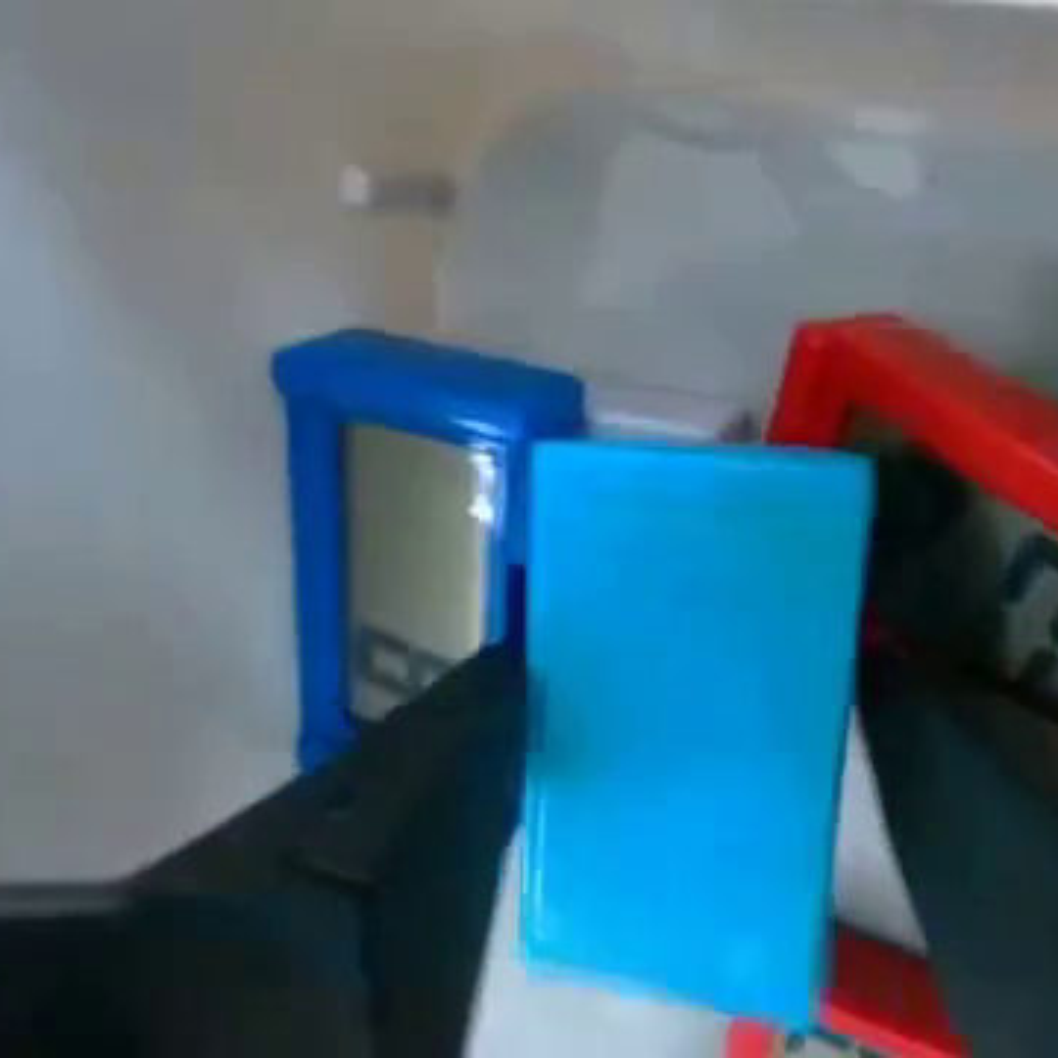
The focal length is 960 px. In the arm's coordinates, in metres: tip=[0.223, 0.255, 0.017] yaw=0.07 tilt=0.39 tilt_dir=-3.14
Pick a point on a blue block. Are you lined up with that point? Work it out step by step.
Blue block: pixel (700, 542)
Going straight down, the gripper lands at: (708, 684)
Offset right in the picture ≈ 0.002 m
Offset up in the picture ≈ 0.022 m
Picture right, in the arm's axes = (cos(yaw), sin(yaw)) = (cos(0.07), sin(0.07)) = (0.998, 0.070)
Picture up, in the arm's axes = (-sin(yaw), cos(yaw)) = (-0.070, 0.998)
Move = offset right × picture right + offset up × picture up = 0.002 × (0.998, 0.070) + 0.022 × (-0.070, 0.998) = (0.000, 0.022) m
New position = tip + move = (0.223, 0.255) + (0.000, 0.022) = (0.223, 0.277) m
Length of the move = √(0.000² + 0.022²) = 0.022 m
Lined up (within 0.02 m)? 0.022 ≥ 0.02, so no
